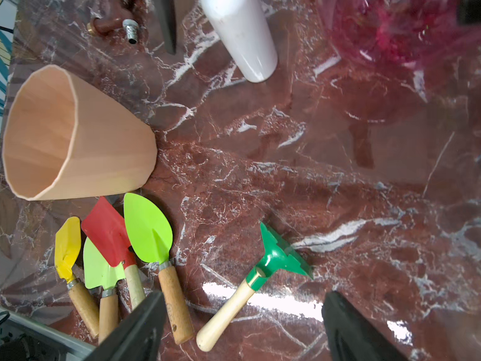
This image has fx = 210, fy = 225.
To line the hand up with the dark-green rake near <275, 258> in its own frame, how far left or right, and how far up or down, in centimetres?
right by 3.3 centimeters and down by 7.6 centimeters
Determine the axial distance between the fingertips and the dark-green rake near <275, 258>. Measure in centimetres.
10.1 centimeters
